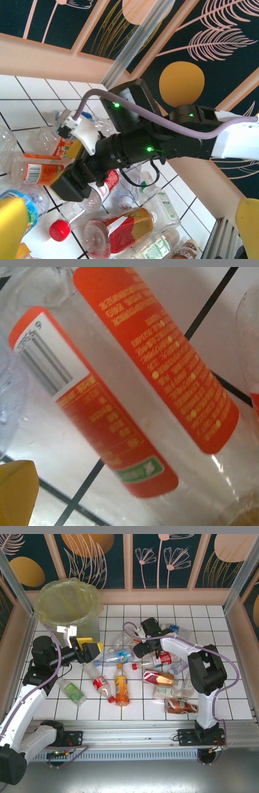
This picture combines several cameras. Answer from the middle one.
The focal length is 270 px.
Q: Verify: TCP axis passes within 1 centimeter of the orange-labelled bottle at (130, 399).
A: No
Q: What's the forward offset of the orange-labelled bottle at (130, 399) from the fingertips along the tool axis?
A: 0.005 meters
